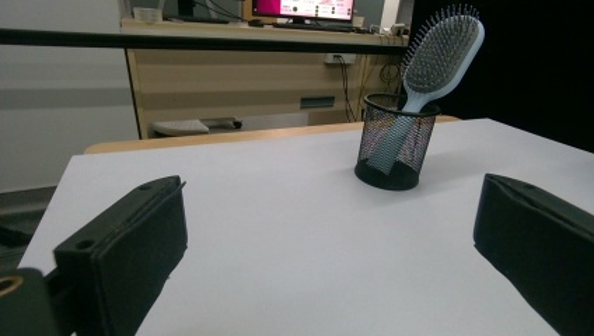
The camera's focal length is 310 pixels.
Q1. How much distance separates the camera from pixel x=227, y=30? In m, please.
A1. 1.316m

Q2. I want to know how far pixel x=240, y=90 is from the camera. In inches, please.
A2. 58.8in

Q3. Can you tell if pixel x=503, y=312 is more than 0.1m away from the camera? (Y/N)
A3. Y

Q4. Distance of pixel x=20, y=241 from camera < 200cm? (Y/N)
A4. Y

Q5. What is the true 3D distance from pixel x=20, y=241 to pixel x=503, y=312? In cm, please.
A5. 141.3cm

